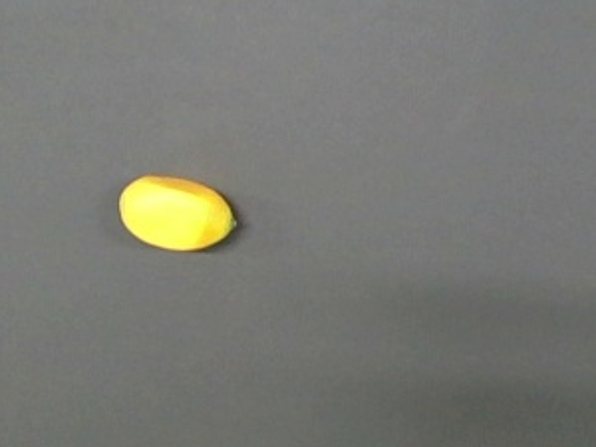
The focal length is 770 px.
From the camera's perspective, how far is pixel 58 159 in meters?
0.599

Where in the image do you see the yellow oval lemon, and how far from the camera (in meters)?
(175, 215), 0.578 meters

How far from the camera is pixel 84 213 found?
0.607 metres

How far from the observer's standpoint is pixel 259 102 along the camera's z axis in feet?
1.888

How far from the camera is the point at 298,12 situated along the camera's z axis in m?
0.558

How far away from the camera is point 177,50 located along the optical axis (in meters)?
0.571

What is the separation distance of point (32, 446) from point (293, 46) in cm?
39.7

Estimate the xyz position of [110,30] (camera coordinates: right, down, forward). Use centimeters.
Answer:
(-13.3, -13.7, 57.2)

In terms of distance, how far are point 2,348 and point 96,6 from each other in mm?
282

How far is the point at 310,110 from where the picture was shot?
1.881 feet

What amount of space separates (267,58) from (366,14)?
3.06 inches

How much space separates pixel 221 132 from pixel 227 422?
0.785 feet

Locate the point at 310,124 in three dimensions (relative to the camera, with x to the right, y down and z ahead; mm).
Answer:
(11, -73, 576)

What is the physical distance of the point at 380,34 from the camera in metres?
0.556

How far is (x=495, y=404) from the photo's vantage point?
0.612 m
